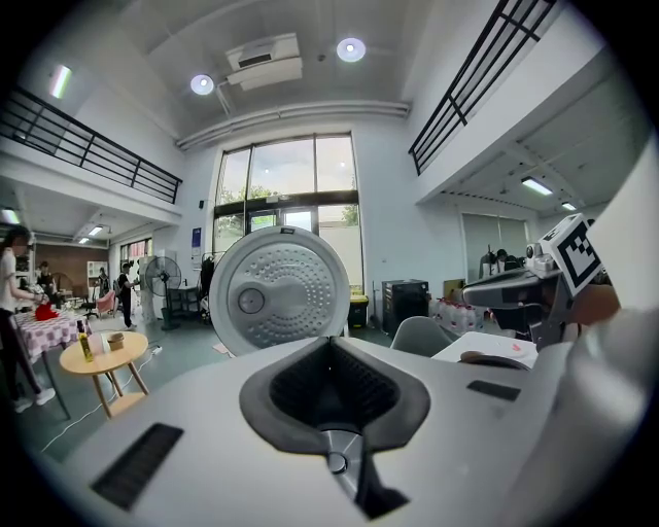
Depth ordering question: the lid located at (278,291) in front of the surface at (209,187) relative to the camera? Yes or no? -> yes
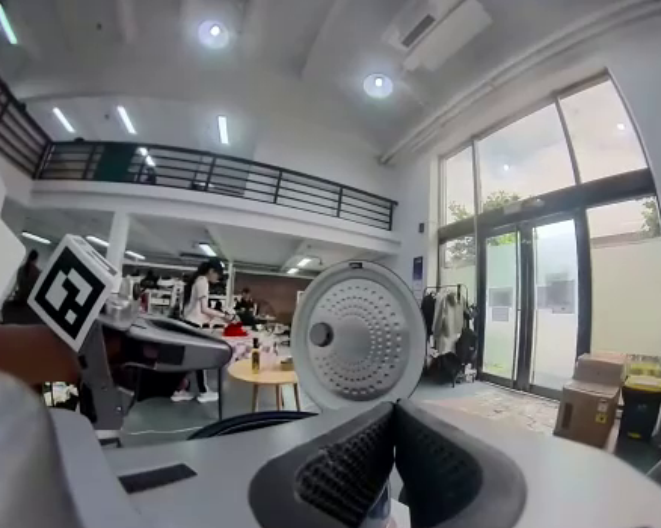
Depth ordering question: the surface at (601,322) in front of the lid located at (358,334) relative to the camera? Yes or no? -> no
